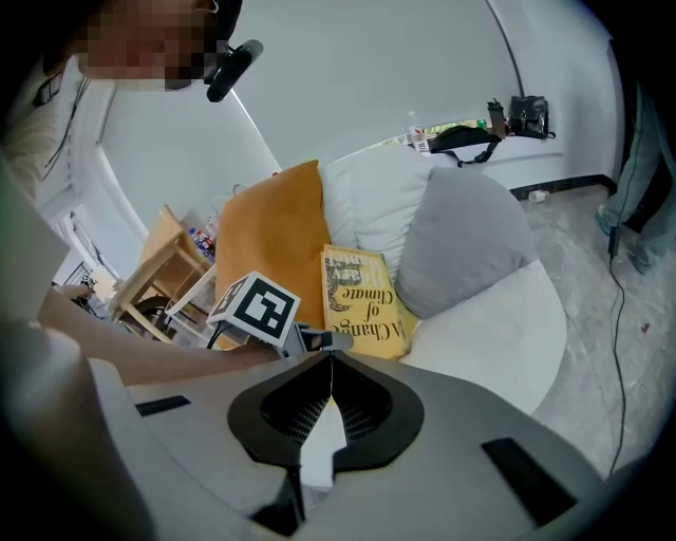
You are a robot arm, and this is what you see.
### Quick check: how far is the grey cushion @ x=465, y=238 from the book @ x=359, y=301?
22.0cm.

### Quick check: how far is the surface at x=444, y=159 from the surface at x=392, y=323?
82.4cm.

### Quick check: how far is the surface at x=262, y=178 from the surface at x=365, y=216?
95.1cm.

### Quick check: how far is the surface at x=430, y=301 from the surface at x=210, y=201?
155.0cm.

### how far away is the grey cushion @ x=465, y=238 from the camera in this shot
21.5cm.

